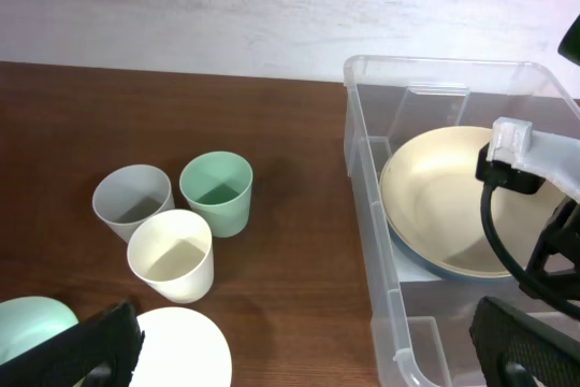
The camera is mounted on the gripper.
Gripper needs to go left or right to reach the white plate at [186, 354]?
1. right
2. left
2.
Approach-axis distance from fingertips to the white plate at [186, 354], please.
1. 339 mm
2. 233 mm
3. 160 mm
3.
Up-down offset from the TCP line to the white plate at [186, 354], per the wrist camera?
1. down by 212 mm
2. up by 212 mm
1.
Please estimate the fingertips' distance from the green cup.
1. 341 mm
2. 37 mm
3. 78 mm
4. 163 mm
1.
